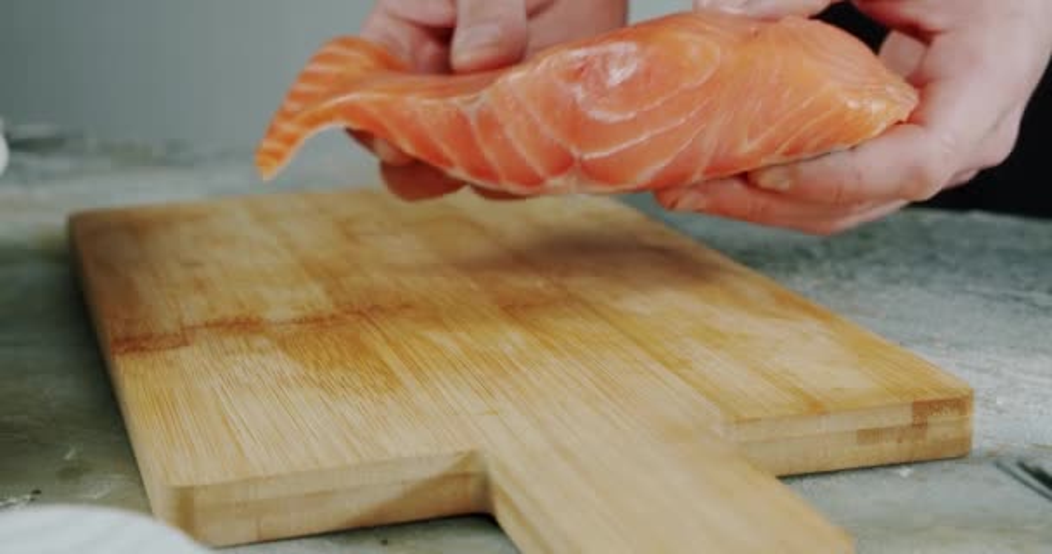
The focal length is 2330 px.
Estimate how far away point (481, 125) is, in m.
0.73
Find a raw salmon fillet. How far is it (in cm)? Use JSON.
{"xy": [609, 106], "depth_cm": 71.9}
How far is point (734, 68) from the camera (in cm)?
71.4
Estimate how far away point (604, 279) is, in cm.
78.5
